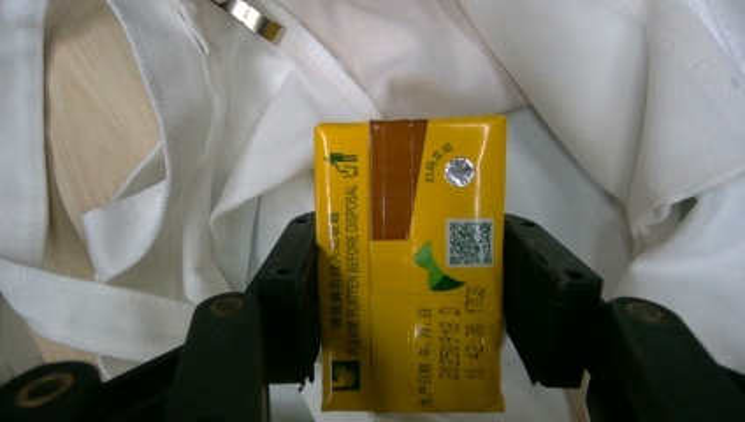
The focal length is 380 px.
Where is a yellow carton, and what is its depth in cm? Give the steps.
Location: (410, 174)
Edge pixels: (320, 263), (501, 263)
Size in pixels = 501 - 320 = 181 px
Physical size ~ 3.9 cm
Depth = focal length * physical size / size in pixels = 380 * 3.9 / 181 = 8.2 cm
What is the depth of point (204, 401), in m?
0.047
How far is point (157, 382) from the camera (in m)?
0.063
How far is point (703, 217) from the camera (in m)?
0.138
